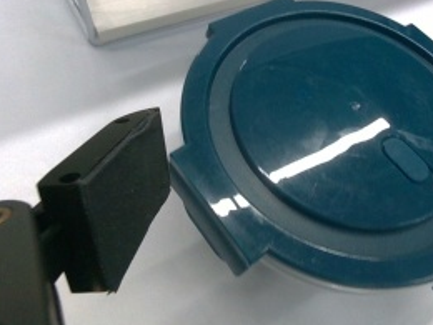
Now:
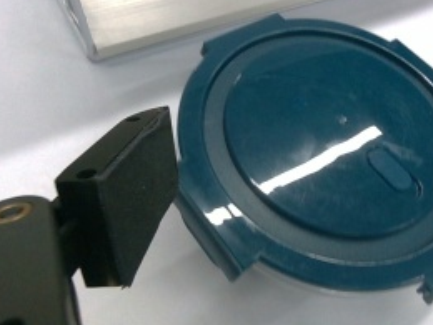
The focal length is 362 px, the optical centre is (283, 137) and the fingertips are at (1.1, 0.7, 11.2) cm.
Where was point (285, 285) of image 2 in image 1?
[294, 281]
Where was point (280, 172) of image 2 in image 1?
[290, 161]
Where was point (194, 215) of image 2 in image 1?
[198, 206]
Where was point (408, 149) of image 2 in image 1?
[426, 138]
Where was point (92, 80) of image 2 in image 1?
[93, 65]
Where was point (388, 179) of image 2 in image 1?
[405, 169]
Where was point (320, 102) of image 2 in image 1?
[332, 88]
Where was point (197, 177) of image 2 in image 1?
[201, 165]
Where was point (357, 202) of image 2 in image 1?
[371, 193]
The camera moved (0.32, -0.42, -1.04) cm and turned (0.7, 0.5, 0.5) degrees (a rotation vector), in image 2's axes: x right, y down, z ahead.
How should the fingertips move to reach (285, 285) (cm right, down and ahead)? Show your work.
In image 1: (294, 281)
Lens distortion: small
Corrected for the turn = (294, 281) rotated by (-0.7, -0.5, -0.5) degrees = (292, 286)
Parallax in x = 292 - 285 = 7 px, too small to triangulate
Depth ≈ 18.6 cm
Right of the camera = (x - centre x) * depth / focal length = (285 - 283) * 18.6 / 362 = 0.1 cm
Down from the camera = (y - centre y) * depth / focal length = (285 - 137) * 18.6 / 362 = 7.6 cm
Offset = (right, down, depth) - fingertips = (0.1, 7.6, 18.6) - (1.1, 0.7, 11.2) = (-1.0, 6.9, 7.4) cm
Would closing now pinch that exact spot? no
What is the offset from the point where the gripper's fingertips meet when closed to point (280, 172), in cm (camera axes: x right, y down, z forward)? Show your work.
In image 1: (290, 161)
Lens distortion: small
Corrected for the turn = (290, 161) rotated by (-0.7, -0.5, -0.5) degrees = (287, 165)
Parallax in x = 287 - 280 = 7 px, too small to triangulate
Depth ≈ 14.8 cm
Right of the camera = (x - centre x) * depth / focal length = (280 - 283) * 14.8 / 362 = -0.1 cm
Down from the camera = (y - centre y) * depth / focal length = (172 - 137) * 14.8 / 362 = 1.4 cm
Offset = (right, down, depth) - fingertips = (-0.1, 1.4, 14.8) - (1.1, 0.7, 11.2) = (-1.2, 0.7, 3.6) cm
Would closing now pinch that exact spot? no
